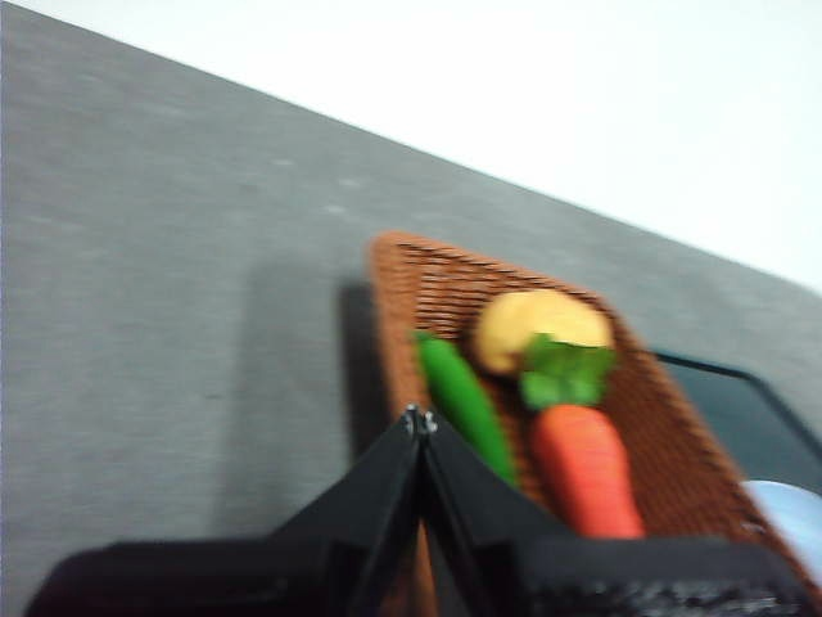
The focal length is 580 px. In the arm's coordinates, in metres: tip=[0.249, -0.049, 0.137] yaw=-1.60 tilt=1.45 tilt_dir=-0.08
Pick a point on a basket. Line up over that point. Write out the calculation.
Basket: pixel (424, 289)
Spot straight below the gripper: below the image
Offset right in the image ≈ 0.036 m
Offset up in the image ≈ 0.245 m
Image right, in the arm's axes = (cos(yaw), sin(yaw)) = (cos(-1.60), sin(-1.60)) = (-0.029, -1.000)
Image up, in the arm's axes = (-sin(yaw), cos(yaw)) = (1.000, -0.029)
Move = offset right × image right + offset up × image up = 0.036 × (-0.029, -1.000) + 0.245 × (1.000, -0.029) = (0.244, -0.043) m
Target = tip + move = (0.249, -0.049) + (0.244, -0.043) = (0.493, -0.092) m
Length of the move = √(0.244² + (-0.043)²) = 0.248 m
Lined up to begin with (within 0.02 m)? 0.248 ≥ 0.02, so no
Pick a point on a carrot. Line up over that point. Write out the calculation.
Carrot: pixel (585, 468)
Spot straight below the gripper: below the image
Offset right in the image ≈ 0.123 m
Offset up in the image ≈ 0.116 m
Image right, in the arm's axes = (cos(yaw), sin(yaw)) = (cos(-1.60), sin(-1.60)) = (-0.029, -1.000)
Image up, in the arm's axes = (-sin(yaw), cos(yaw)) = (1.000, -0.029)
Move = offset right × image right + offset up × image up = 0.123 × (-0.029, -1.000) + 0.116 × (1.000, -0.029) = (0.112, -0.126) m
Target = tip + move = (0.249, -0.049) + (0.112, -0.126) = (0.361, -0.175) m
Length of the move = √(0.112² + (-0.126)²) = 0.169 m
Lined up to begin with (within 0.02 m)? 0.169 ≥ 0.02, so no
